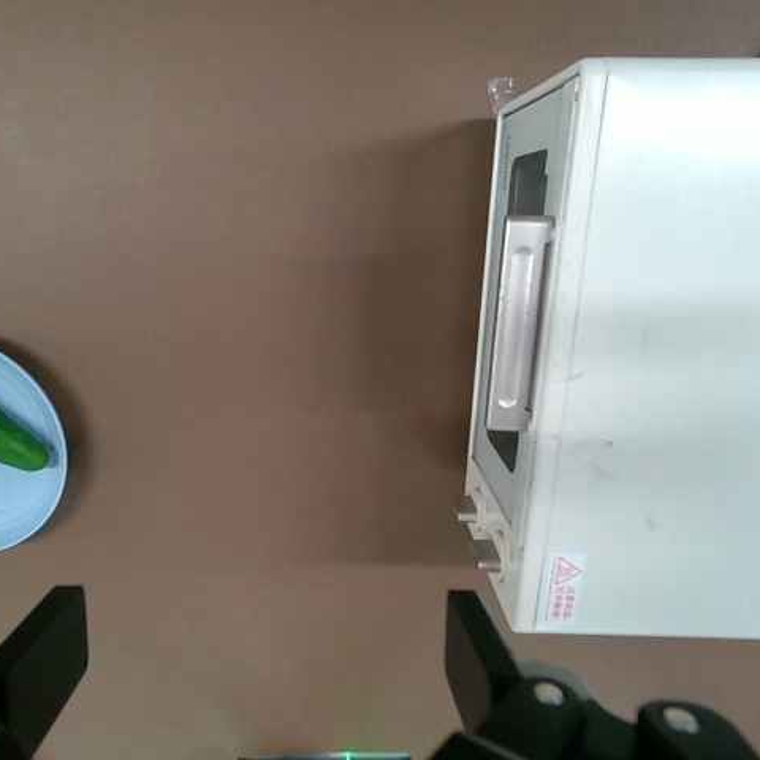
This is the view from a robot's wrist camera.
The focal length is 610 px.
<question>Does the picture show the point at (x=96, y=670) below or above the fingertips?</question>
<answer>below</answer>
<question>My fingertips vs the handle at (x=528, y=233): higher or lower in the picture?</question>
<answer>lower</answer>
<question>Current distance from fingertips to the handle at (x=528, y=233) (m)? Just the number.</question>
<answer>0.278</answer>
